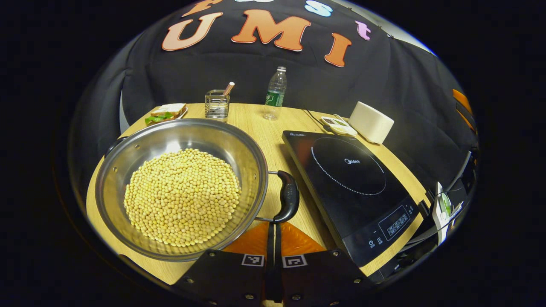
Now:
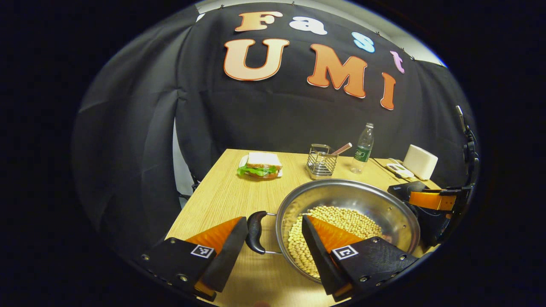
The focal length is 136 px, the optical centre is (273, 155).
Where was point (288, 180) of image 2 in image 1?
hidden
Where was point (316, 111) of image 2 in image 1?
[240, 65]
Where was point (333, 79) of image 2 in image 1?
[261, 36]
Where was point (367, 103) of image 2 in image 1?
[306, 57]
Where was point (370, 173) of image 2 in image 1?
[290, 122]
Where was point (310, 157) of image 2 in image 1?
[209, 105]
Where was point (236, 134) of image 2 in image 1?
[167, 95]
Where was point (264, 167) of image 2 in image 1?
[162, 114]
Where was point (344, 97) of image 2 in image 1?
[274, 50]
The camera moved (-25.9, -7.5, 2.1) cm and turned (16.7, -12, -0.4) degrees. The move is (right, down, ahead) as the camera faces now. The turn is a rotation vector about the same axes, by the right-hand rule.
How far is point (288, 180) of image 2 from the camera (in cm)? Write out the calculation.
Match in image 1: hidden, so can't triangulate
Depth ~ 40.9 cm
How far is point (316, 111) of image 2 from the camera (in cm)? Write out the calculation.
Match in image 1: (240, 65)
Lens distortion: too large to triangulate
Depth ~ 64.6 cm
